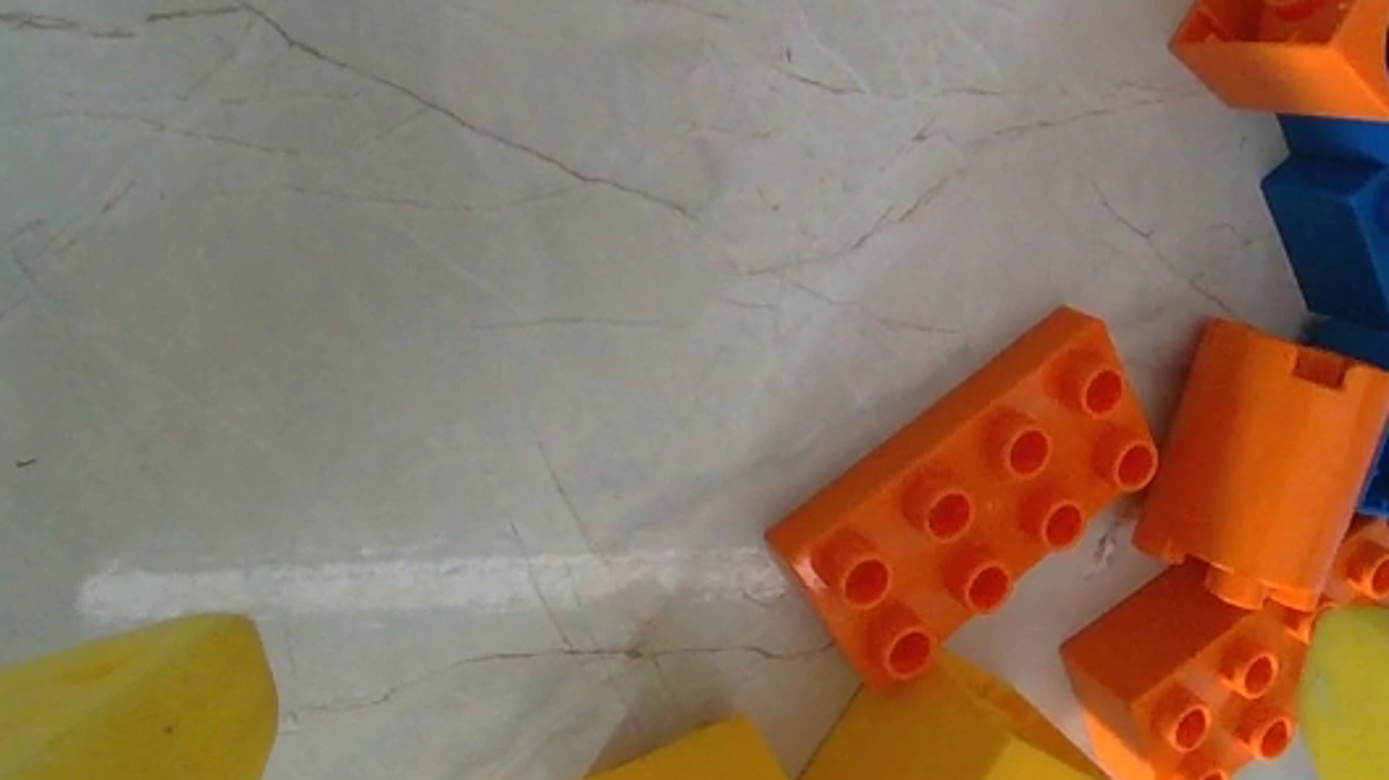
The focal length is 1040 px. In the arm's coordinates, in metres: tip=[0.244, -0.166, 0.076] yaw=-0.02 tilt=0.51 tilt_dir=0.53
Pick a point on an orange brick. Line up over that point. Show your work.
Orange brick: pixel (915, 547)
Where the gripper would land: (599, 452)
Error right in the image ≈ 0.046 m
Error up in the image ≈ -0.020 m
Image right, in the arm's axes = (cos(yaw), sin(yaw)) = (cos(-0.02), sin(-0.02)) = (1.000, -0.020)
Image up, in the arm's axes = (-sin(yaw), cos(yaw)) = (0.020, 1.000)
Move = error right * image right + error up * image up = 0.046 * (1.000, -0.020) + (-0.020) * (0.020, 1.000) = (0.046, -0.021) m
Target = tip + move = (0.244, -0.166) + (0.046, -0.021) = (0.290, -0.187) m
Length of the move = sqrt(0.046^2 + (-0.021)^2) = 0.051 m
Lined up already (within 0.02 m)? 0.051 >= 0.02, so no
